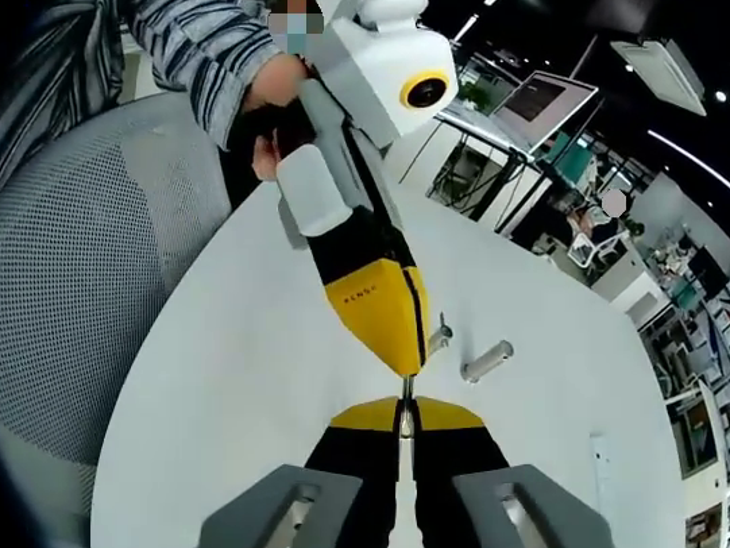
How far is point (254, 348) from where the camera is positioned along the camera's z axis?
22.8cm

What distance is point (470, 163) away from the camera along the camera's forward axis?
2.442 meters

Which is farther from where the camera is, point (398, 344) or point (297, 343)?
point (297, 343)

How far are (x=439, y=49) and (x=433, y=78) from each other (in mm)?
17

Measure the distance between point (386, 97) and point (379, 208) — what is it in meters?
0.058

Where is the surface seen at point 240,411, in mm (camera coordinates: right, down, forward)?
(-98, 105, 189)

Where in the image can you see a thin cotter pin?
[406,393]

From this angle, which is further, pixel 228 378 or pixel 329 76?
pixel 228 378

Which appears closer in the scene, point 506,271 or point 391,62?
point 391,62

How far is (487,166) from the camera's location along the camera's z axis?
2085 millimetres

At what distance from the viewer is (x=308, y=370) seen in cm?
23.5

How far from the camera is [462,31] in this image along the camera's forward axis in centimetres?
312.9

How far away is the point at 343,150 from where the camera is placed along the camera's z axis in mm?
109

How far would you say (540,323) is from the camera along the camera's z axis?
41.8 centimetres

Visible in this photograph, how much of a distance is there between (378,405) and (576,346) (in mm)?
510

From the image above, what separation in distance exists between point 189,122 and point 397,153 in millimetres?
1956

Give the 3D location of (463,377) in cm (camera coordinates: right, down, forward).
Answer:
(10.7, 11.5, 28.8)

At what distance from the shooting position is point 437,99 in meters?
0.132
